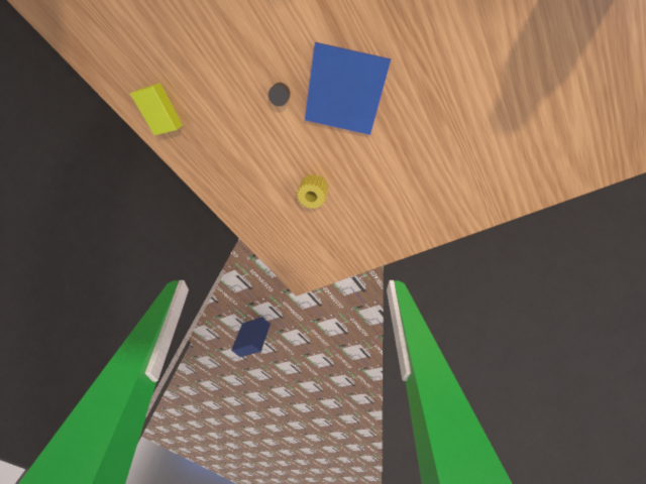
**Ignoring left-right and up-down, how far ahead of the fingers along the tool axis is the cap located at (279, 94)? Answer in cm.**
23.7

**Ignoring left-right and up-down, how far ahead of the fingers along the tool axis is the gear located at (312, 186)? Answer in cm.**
21.2

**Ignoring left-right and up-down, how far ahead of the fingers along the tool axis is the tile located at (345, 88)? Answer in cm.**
23.4

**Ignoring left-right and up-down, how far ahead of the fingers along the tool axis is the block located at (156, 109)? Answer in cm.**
25.1

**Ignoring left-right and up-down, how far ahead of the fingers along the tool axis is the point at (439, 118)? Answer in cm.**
22.4

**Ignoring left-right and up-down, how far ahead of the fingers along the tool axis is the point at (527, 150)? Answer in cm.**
20.7

